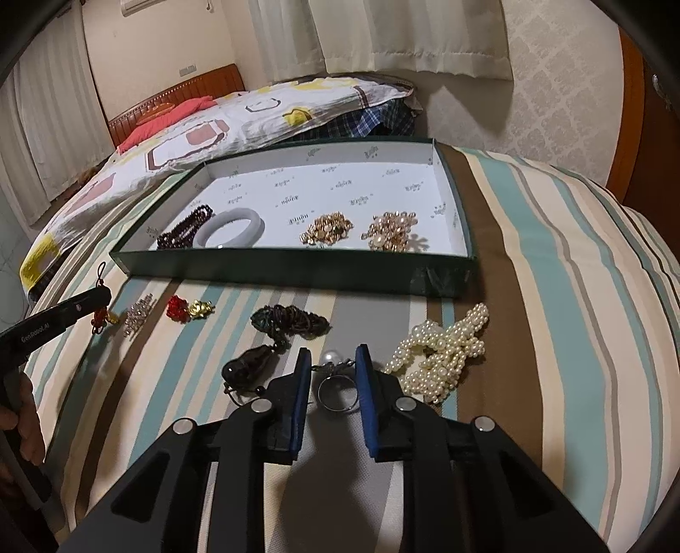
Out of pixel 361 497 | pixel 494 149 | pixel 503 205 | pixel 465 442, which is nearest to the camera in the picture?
pixel 465 442

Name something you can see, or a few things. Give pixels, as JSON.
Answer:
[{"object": "pearl strand", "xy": [442, 353]}, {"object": "pearl ring", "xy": [335, 387]}]

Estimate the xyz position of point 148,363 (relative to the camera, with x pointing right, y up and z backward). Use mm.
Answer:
(-132, -52, -149)

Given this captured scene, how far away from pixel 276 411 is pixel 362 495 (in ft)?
0.20

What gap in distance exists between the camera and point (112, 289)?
21.9 centimetres

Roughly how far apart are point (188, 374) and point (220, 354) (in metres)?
0.03

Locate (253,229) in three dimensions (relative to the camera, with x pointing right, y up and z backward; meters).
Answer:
(-0.069, 0.055, -0.219)

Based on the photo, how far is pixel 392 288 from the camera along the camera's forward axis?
6.08 inches

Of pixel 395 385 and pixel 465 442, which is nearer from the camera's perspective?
pixel 465 442

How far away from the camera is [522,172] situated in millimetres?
233

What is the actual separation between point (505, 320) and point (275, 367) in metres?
0.14

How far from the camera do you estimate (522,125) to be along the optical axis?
0.48 meters

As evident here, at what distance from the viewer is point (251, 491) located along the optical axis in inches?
1.76

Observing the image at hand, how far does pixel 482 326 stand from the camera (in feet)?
0.43

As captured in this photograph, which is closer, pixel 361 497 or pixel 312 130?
pixel 361 497

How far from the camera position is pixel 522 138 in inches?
19.93

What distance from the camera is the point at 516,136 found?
0.52m

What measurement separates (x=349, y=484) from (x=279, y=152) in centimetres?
35.0
